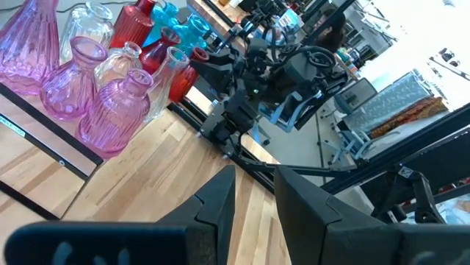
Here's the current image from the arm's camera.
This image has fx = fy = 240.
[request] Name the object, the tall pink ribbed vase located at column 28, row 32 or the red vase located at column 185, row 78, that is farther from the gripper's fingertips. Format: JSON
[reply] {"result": "red vase"}
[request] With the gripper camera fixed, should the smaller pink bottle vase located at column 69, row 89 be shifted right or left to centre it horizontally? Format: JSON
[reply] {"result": "right"}
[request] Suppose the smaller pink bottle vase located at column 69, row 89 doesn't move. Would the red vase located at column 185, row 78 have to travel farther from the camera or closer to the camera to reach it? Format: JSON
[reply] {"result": "closer"}
